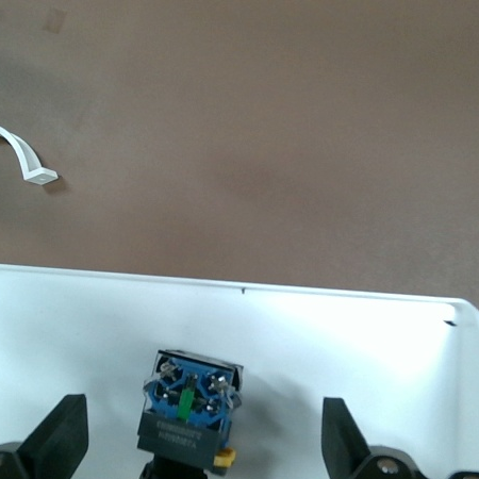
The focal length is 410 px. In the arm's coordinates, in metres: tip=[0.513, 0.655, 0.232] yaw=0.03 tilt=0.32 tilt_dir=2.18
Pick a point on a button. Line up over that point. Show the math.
Button: pixel (186, 422)
Spot straight below the gripper: (218, 398)
Gap right in the picture ≈ -0.013 m
Gap up in the picture ≈ -0.010 m
Picture right, in the arm's axes = (cos(yaw), sin(yaw)) = (cos(0.03), sin(0.03)) = (1.000, 0.030)
Picture up, in the arm's axes = (-sin(yaw), cos(yaw)) = (-0.030, 1.000)
Move = gap right * picture right + gap up * picture up = -0.013 * (1.000, 0.030) + (-0.010) * (-0.030, 1.000) = (-0.013, -0.010) m
Goal = tip + move = (0.513, 0.655) + (-0.013, -0.010) = (0.500, 0.645) m
Length of the move = sqrt((-0.013)^2 + (-0.010)^2) = 0.016 m
Lined up before the move (within 0.02 m)? 0.016 < 0.02, so yes
